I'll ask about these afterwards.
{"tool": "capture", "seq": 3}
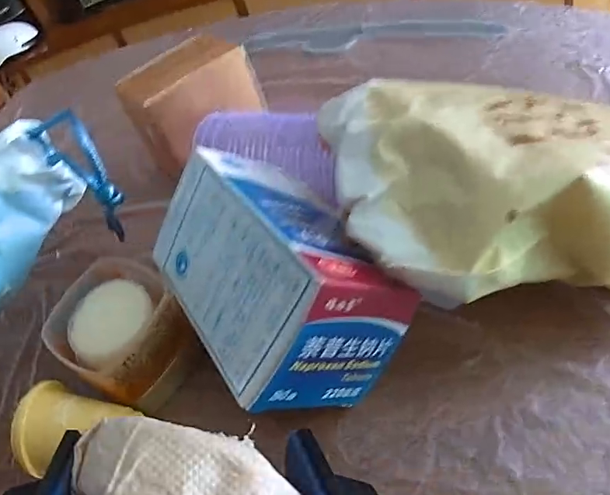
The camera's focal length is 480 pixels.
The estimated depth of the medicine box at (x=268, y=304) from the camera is 5.1 inches.
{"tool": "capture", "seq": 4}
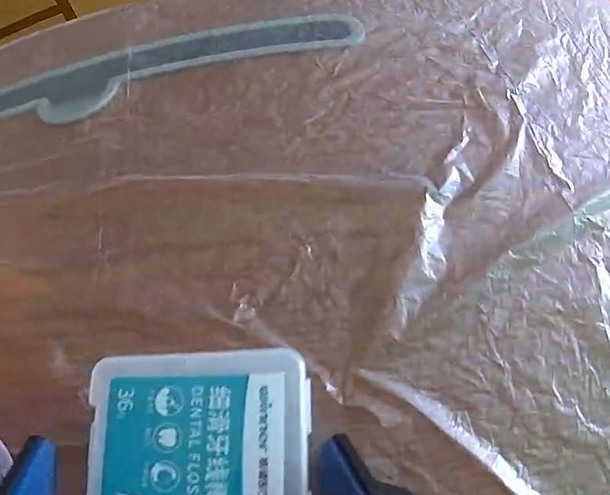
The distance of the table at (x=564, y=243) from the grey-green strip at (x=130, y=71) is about 8.0 inches.
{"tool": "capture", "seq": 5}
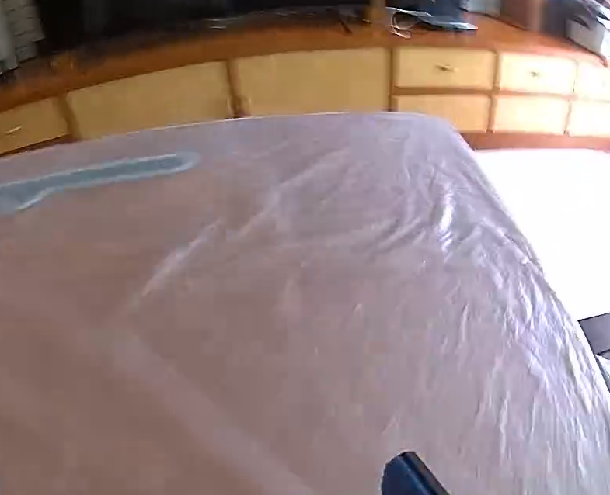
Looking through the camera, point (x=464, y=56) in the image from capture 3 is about 10.9 inches away.
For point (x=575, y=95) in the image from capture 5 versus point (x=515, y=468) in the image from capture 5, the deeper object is point (x=575, y=95) in the image from capture 5.
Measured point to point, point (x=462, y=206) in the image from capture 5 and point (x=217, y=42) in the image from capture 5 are 57.5 inches apart.
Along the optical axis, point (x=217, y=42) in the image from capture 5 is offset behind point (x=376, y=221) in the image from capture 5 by 49.1 inches.
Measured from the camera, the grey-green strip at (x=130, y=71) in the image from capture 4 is 8.4 inches away.
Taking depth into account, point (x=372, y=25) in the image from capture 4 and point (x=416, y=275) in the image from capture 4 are 5.5 inches apart.
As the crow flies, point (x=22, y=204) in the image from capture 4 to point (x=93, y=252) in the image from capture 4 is 1.9 inches.
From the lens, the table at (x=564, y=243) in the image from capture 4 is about 6.2 inches away.
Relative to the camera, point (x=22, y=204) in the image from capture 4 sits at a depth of 6.9 inches.
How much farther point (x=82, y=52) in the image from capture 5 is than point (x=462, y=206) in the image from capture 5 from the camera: 49.9 inches.
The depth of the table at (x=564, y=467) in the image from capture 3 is 4.7 inches.
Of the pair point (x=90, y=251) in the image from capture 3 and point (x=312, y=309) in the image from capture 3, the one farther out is point (x=90, y=251) in the image from capture 3.
